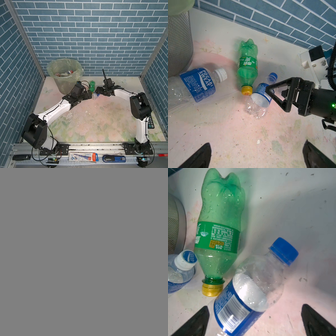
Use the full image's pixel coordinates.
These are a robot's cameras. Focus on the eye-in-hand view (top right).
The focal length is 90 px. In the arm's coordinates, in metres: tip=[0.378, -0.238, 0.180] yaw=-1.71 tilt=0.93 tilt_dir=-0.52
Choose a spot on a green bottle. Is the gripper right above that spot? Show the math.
Green bottle: pixel (247, 65)
Where the gripper would land: (225, 137)
Gap right in the picture: about 0.029 m
Gap up in the picture: about 0.169 m
Picture right, in the arm's axes = (cos(yaw), sin(yaw)) = (cos(-1.71), sin(-1.71)) = (-0.139, -0.990)
Picture up, in the arm's axes = (-sin(yaw), cos(yaw)) = (0.990, -0.139)
Move = gap right * picture right + gap up * picture up = 0.029 * (-0.139, -0.990) + 0.169 * (0.990, -0.139) = (0.163, -0.052) m
Goal = tip + move = (0.378, -0.238) + (0.163, -0.052) = (0.541, -0.290) m
Length of the move = sqrt(0.163^2 + (-0.052)^2) = 0.171 m
Lined up (within 0.02 m)? 0.171 >= 0.02, so no
